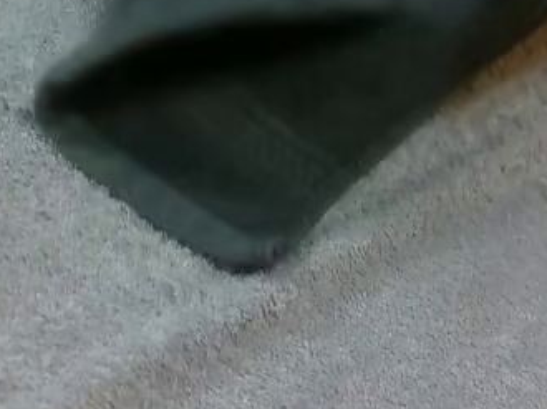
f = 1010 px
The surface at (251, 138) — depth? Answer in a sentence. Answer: It's 0.402 meters away.
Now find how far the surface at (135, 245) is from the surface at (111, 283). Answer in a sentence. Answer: They're about 0.018 meters apart.
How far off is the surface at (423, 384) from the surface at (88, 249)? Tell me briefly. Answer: roughly 0.129 meters
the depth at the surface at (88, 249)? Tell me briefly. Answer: Roughly 0.364 meters.
